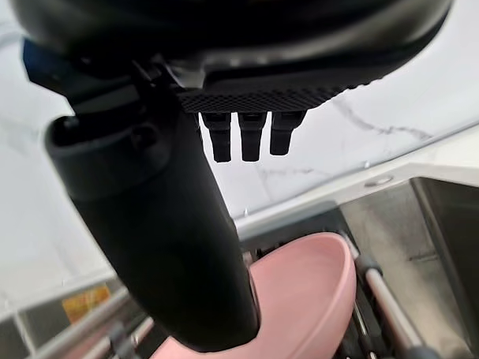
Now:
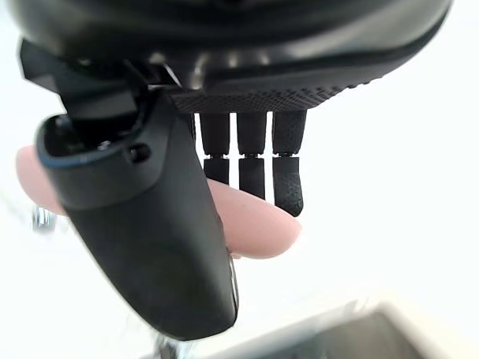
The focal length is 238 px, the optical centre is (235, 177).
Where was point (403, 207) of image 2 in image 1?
[439, 84]
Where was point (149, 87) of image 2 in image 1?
on the gripper
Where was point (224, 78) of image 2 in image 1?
on the gripper
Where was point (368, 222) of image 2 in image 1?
[395, 105]
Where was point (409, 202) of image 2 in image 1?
[446, 78]
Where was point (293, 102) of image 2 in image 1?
on the gripper
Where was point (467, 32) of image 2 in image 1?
out of view
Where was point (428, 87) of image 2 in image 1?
out of view
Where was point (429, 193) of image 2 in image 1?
[471, 66]
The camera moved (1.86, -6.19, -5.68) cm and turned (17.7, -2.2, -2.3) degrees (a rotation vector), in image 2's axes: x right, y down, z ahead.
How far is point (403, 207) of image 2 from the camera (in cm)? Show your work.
Match in image 1: (439, 84)
Lens distortion: small
Corrected for the turn = (439, 84) rotated by (-17.7, 2.2, 2.3) degrees = (444, 168)
Disparity in x = 444 − 403 = 41 px
Pixels from centre = 444 − 235 = 209 px
Depth = (focal length × move right − pixels from centre × move ahead) / disparity = (238 × 1.86 − 209 × (-5.68)) / 41 = (442.68 − (-1187.12)) / 41 = 1629.8 / 41 = 39.8 cm
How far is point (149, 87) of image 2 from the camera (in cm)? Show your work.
Match in image 1: it moves with the camera, so can't triangulate
Depth ≈ 5.6 cm
